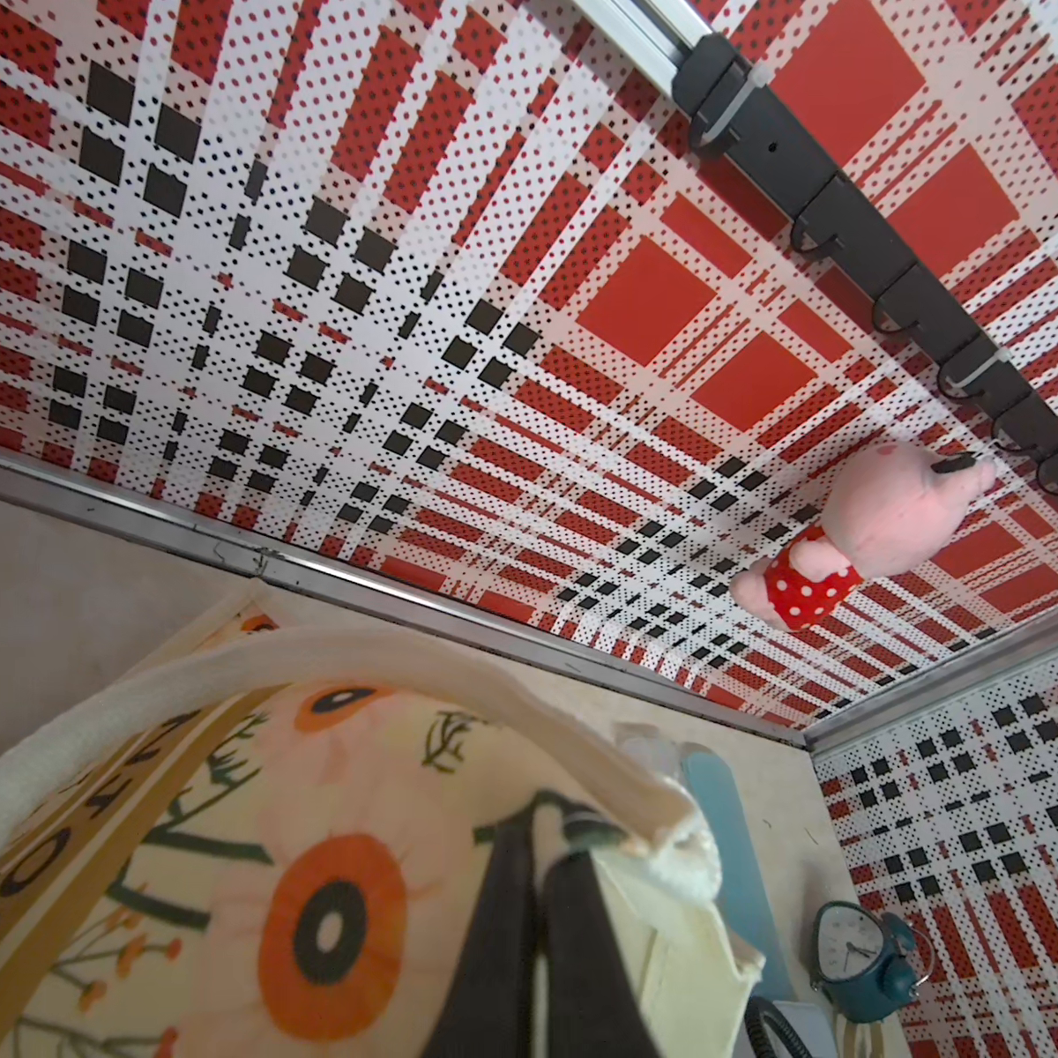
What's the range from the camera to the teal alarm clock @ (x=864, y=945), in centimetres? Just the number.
60.8

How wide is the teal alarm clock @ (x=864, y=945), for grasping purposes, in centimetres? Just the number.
11.3

